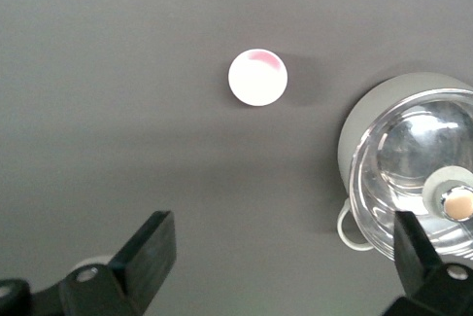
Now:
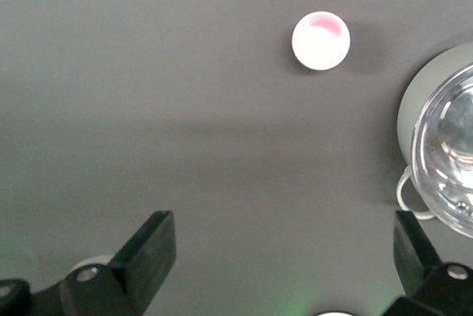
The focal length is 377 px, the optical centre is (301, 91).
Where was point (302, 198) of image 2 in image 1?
[246, 232]
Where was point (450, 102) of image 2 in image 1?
[388, 131]
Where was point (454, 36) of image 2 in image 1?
[389, 67]
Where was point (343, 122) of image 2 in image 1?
[285, 154]
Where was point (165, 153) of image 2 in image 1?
[99, 191]
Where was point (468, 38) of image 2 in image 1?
[402, 69]
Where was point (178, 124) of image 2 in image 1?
[113, 161]
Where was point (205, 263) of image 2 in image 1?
hidden
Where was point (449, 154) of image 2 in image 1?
[387, 181]
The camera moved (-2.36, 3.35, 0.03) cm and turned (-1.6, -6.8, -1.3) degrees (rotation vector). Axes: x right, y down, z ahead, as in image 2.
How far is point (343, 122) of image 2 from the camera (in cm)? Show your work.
In image 1: (285, 154)
Lens distortion: small
Without the rotation = (285, 154) rotated by (1.6, 6.8, 1.3) degrees = (328, 143)
Disparity in y = 143 - 122 = 21 px
Pixels from centre = 143 - 91 = 52 px
Depth = (focal length · move down - pixels from centre · move ahead) / disparity = (377 · 3.35 - 52 · 0.03) / 21 = (1262.95 - 1.56) / 21 = 1261.39 / 21 = 60.1 cm
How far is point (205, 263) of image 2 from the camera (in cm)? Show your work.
In image 1: hidden, so can't triangulate
Depth ≈ 69.8 cm
